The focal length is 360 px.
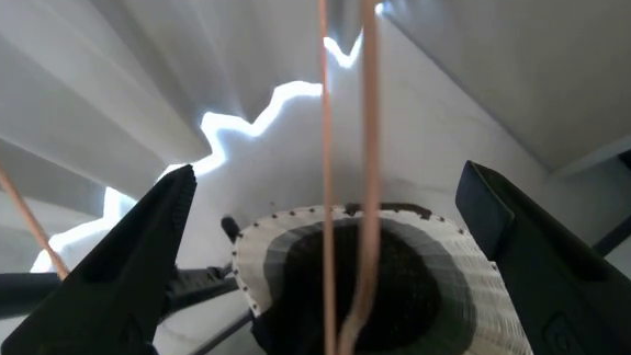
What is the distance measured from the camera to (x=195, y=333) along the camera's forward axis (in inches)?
38.67

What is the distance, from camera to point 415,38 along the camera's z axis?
1231mm

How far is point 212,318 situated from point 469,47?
3.602ft

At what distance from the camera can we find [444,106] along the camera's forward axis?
1181 mm

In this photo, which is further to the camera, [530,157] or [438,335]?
[530,157]

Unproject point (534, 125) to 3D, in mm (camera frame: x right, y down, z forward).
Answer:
(644, -154, 1071)

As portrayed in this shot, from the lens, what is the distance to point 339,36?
1.161 m

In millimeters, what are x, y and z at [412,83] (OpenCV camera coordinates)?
(318, -313, 1203)

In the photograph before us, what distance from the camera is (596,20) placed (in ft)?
2.595

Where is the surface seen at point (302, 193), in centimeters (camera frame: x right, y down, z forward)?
(-4.4, 4.9, 109.8)

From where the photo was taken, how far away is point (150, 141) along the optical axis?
0.877 m

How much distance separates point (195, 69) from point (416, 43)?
786 millimetres

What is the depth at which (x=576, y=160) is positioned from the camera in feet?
3.397

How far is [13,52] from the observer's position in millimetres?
493

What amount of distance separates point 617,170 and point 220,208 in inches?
48.50

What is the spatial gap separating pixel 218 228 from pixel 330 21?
0.707 meters

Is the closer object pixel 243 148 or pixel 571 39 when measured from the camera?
pixel 571 39

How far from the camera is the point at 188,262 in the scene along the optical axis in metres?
1.021

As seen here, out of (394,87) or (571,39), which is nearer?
(571,39)

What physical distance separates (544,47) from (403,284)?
70.6cm

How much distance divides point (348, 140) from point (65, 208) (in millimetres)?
822
